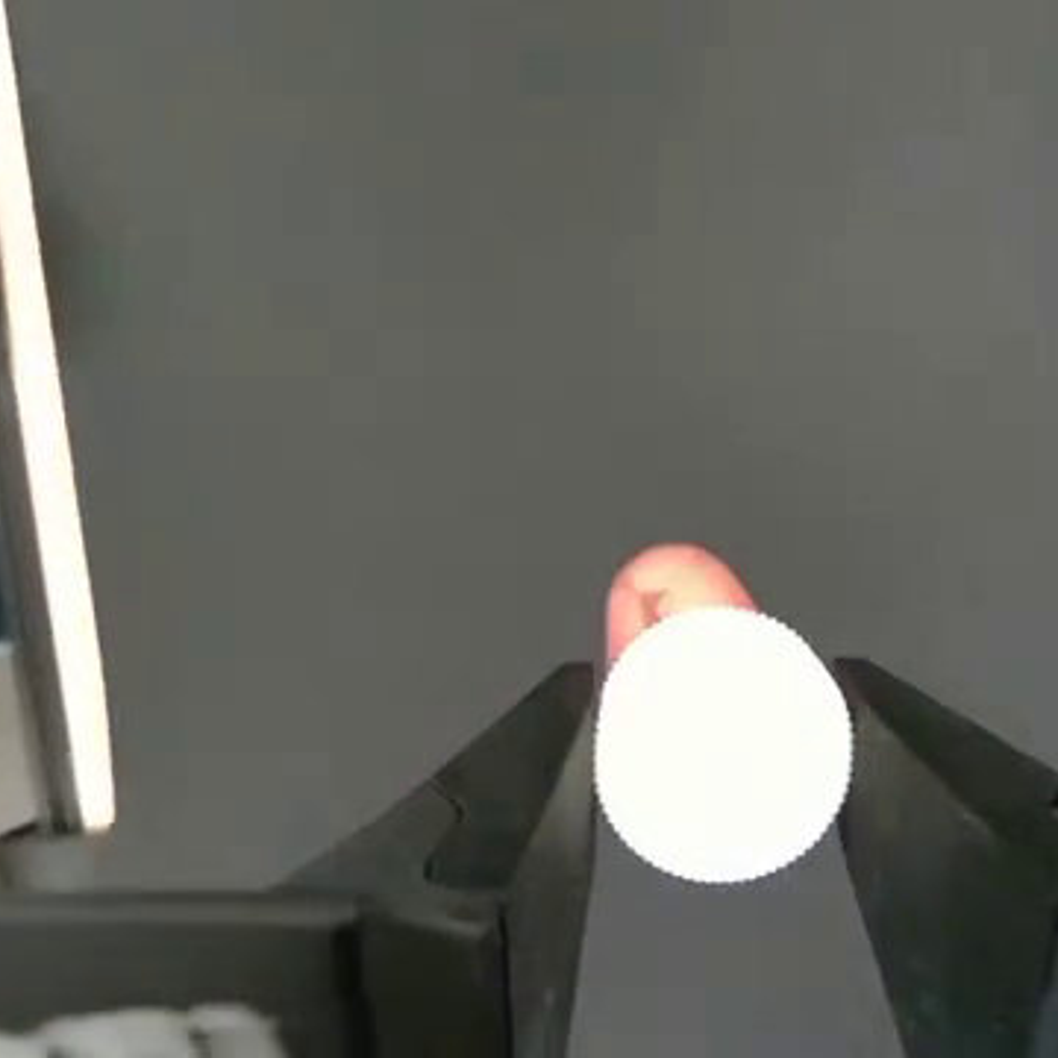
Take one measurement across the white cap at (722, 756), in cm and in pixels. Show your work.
True size ≈ 2.8 cm
Edges: (722, 609), (722, 883)
Size in the image = 883 − 609 = 274 px
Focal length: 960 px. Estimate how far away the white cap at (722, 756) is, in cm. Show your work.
Depth = focal length × true size ÷ size in the image = 960 × 2.8 ÷ 274 = 9.8 cm
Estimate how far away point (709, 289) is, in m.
0.282
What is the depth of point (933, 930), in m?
0.077
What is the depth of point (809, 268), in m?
0.277
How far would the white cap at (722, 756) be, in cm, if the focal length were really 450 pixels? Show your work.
Depth = focal length × true size ÷ size in the image = 450 × 2.8 ÷ 274 = 4.6 cm
